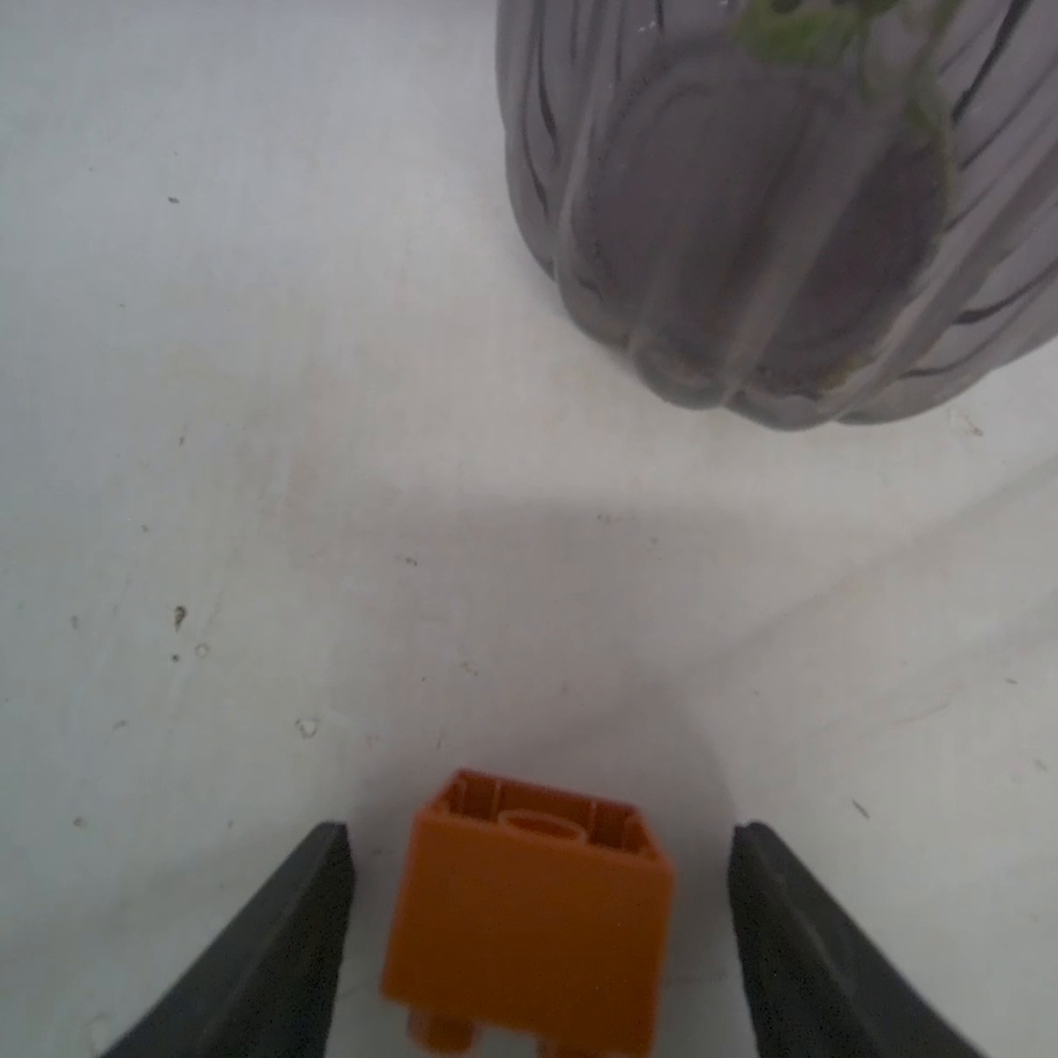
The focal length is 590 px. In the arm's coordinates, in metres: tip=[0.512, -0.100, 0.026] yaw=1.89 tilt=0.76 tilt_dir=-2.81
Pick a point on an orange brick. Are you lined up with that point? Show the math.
Orange brick: at (526, 908)
Going straight down, the gripper lands at: (550, 857)
Offset right in the image: about -0.002 m
Offset up in the image: about 0.000 m
Image right, in the arm's axes = (cos(yaw), sin(yaw)) = (cos(1.89), sin(1.89)) = (-0.314, 0.949)
Image up, in the arm's axes = (-sin(yaw), cos(yaw)) = (-0.949, -0.314)
Move = offset right * image right + offset up * image up = -0.002 * (-0.314, 0.949) + 0.000 * (-0.949, -0.314) = (0.001, -0.002) m
New position = tip + move = (0.512, -0.100) + (0.001, -0.002) = (0.513, -0.102) m
Distance to move = sqrt(0.001^2 + (-0.002)^2) = 0.002 m
Lined up (within 0.02 m)? 0.002 < 0.02, so yes
